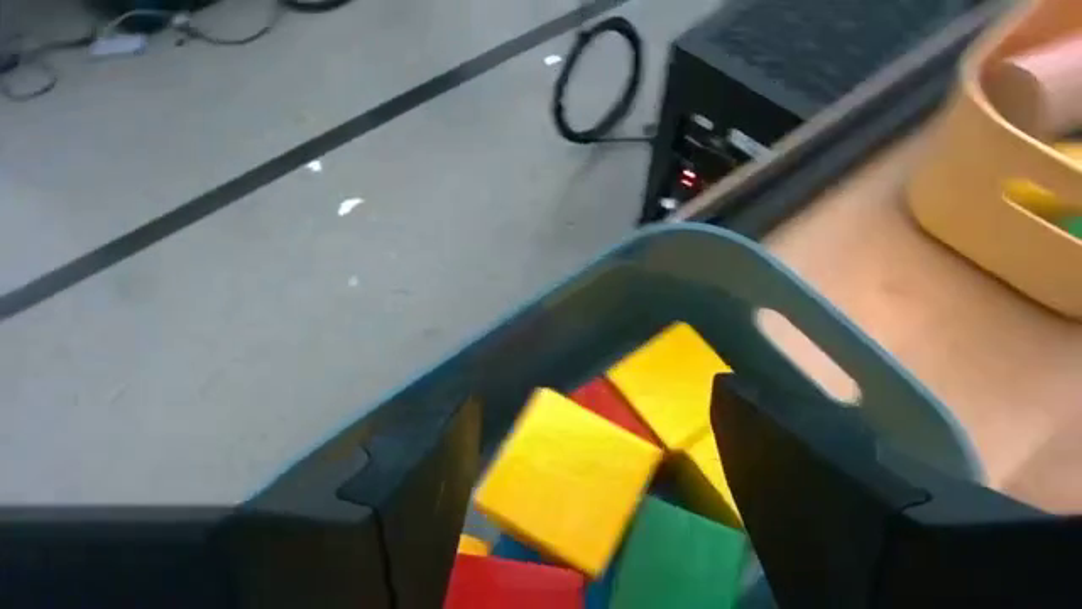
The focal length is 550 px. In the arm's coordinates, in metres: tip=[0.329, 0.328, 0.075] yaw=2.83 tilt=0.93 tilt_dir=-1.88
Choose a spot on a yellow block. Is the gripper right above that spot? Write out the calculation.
Yellow block: at (565, 474)
Going straight down, the gripper lands at: (588, 450)
Gap right in the image ≈ -0.006 m
Gap up in the image ≈ -0.005 m
Image right, in the arm's axes = (cos(yaw), sin(yaw)) = (cos(2.83), sin(2.83)) = (-0.952, 0.307)
Image up, in the arm's axes = (-sin(yaw), cos(yaw)) = (-0.307, -0.952)
Move = gap right * image right + gap up * image up = -0.006 * (-0.952, 0.307) + (-0.005) * (-0.307, -0.952) = (0.007, 0.003) m
Target = tip + move = (0.329, 0.328) + (0.007, 0.003) = (0.336, 0.331) m
Length of the move = sqrt(0.007^2 + 0.003^2) = 0.008 m
Lined up (within 0.02 m)? 0.008 < 0.02, so yes
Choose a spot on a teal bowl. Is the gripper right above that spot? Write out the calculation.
Teal bowl: at (878, 381)
Going straight down, the gripper lands at: (588, 450)
Gap right in the image ≈ 0.072 m
Gap up in the image ≈ 0.015 m
Image right, in the arm's axes = (cos(yaw), sin(yaw)) = (cos(2.83), sin(2.83)) = (-0.952, 0.307)
Image up, in the arm's axes = (-sin(yaw), cos(yaw)) = (-0.307, -0.952)
Move = gap right * image right + gap up * image up = 0.072 * (-0.952, 0.307) + 0.015 * (-0.307, -0.952) = (-0.073, 0.008) m
Target = tip + move = (0.329, 0.328) + (-0.073, 0.008) = (0.256, 0.336) m
Length of the move = sqrt((-0.073)^2 + 0.008^2) = 0.073 m
Lined up (within 0.02 m)? 0.073 >= 0.02, so no
